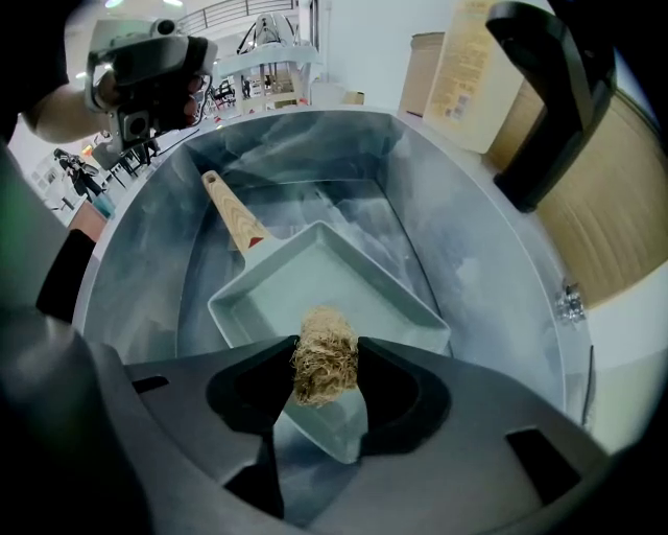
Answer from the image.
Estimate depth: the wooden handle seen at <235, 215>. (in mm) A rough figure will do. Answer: 165
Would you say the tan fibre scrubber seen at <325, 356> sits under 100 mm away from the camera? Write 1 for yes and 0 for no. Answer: 1
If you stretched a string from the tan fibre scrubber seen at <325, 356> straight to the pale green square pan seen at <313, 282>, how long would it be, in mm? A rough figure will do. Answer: 110
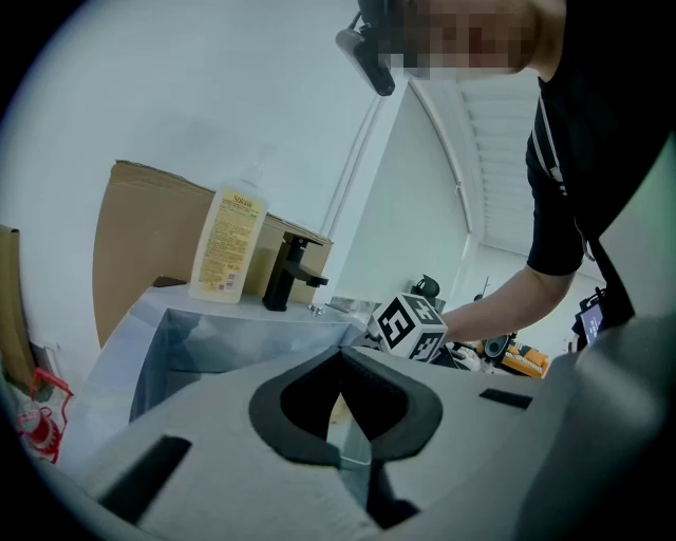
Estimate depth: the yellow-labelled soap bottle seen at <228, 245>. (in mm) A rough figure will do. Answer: 237
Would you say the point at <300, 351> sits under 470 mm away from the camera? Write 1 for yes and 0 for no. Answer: 1
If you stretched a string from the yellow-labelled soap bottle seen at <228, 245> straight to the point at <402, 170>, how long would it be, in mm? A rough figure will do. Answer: 1166
